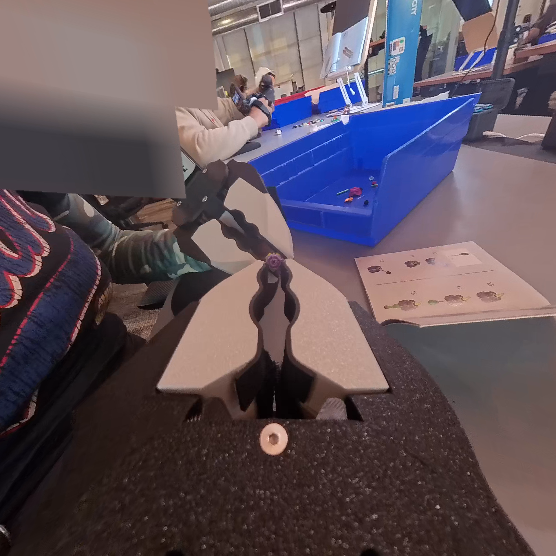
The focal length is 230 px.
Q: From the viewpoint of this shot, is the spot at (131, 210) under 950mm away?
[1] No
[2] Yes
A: 1
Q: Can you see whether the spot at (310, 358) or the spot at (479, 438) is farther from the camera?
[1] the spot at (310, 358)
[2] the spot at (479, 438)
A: 2
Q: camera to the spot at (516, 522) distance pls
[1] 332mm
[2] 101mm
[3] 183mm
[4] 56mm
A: 2
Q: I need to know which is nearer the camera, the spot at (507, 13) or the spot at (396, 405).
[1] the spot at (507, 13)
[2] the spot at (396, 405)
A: 2
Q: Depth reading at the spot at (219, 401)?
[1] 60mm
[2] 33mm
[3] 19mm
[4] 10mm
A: 1
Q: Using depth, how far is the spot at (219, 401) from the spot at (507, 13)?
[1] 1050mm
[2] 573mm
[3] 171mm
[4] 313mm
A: 1
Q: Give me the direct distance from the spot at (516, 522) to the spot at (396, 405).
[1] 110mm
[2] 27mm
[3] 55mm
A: 1
